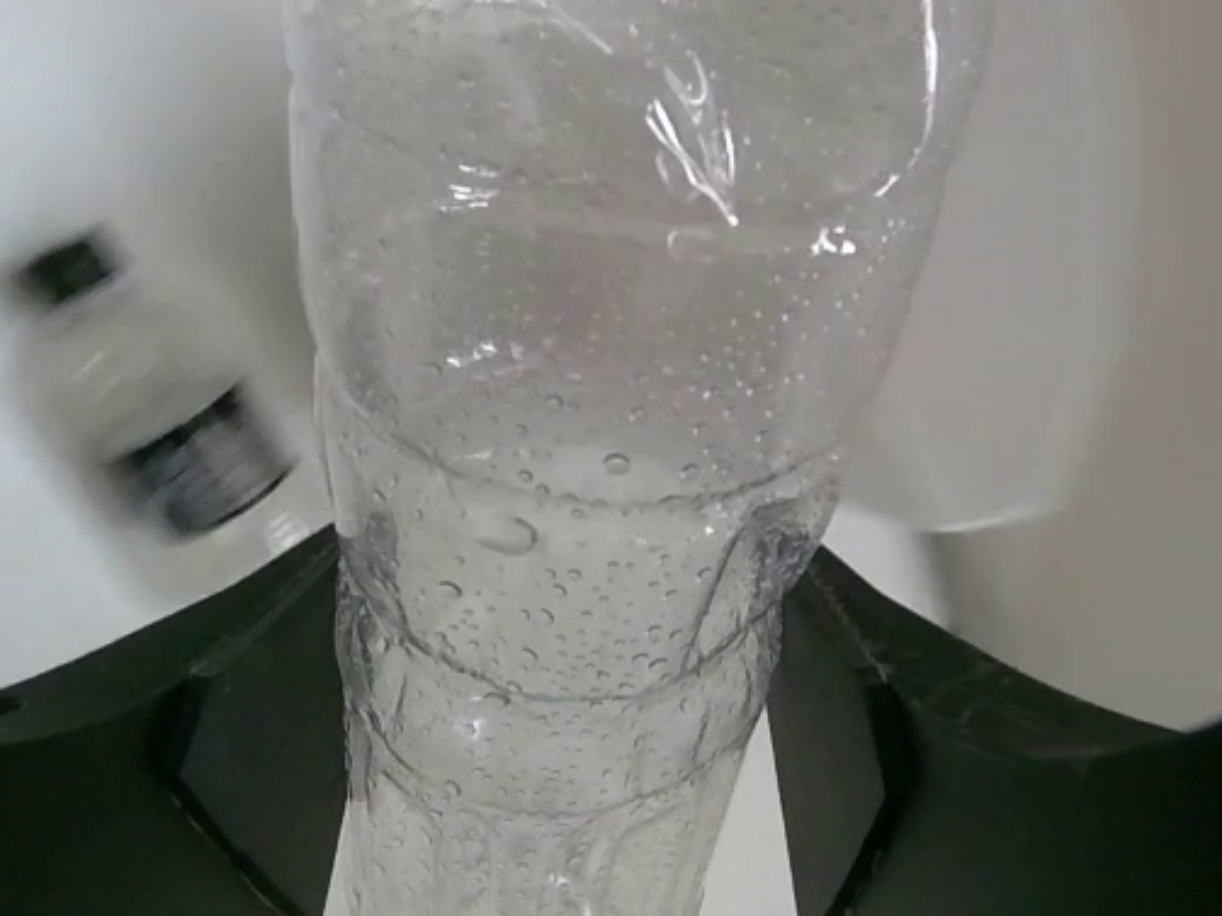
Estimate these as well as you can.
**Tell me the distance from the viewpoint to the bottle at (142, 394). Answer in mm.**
approximately 335 millimeters

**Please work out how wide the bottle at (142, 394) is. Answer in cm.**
approximately 6.3 centimeters

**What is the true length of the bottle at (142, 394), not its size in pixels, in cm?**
approximately 11.4 centimeters

